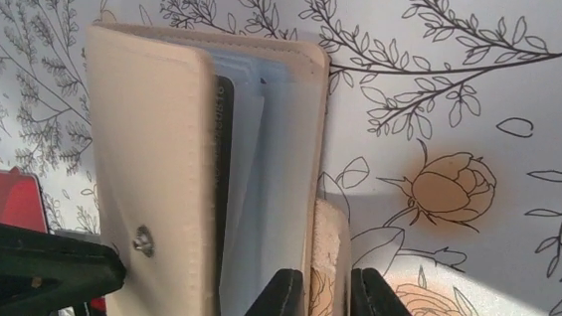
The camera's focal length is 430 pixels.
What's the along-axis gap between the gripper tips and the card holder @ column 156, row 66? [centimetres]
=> 1.7 cm
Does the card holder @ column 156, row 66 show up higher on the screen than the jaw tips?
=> yes
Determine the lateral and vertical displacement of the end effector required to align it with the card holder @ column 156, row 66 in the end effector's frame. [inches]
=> 1.5 in left; 1.8 in up
